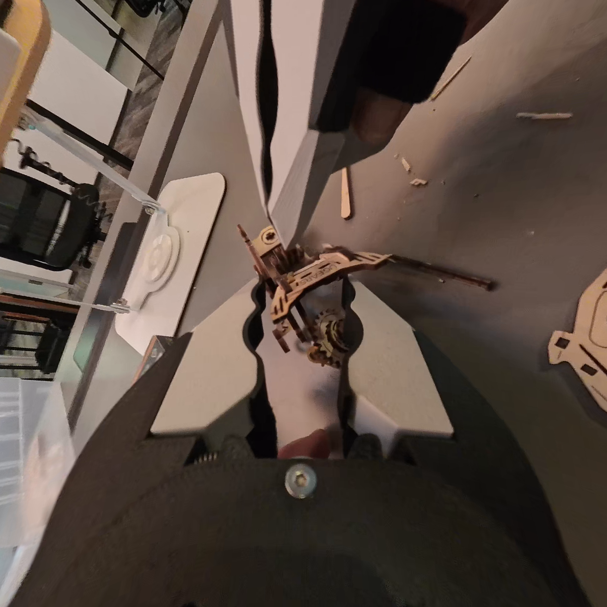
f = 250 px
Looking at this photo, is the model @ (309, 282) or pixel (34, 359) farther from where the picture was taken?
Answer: pixel (34, 359)
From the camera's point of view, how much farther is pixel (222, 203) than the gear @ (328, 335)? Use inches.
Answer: 5.7
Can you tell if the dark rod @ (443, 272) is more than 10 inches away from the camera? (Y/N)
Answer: N
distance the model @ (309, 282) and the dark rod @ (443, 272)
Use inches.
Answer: 2.7
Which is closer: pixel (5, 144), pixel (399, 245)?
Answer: pixel (399, 245)
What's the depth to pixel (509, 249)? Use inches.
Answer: 4.7
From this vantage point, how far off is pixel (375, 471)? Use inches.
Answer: 2.0
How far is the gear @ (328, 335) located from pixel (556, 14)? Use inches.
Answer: 7.9
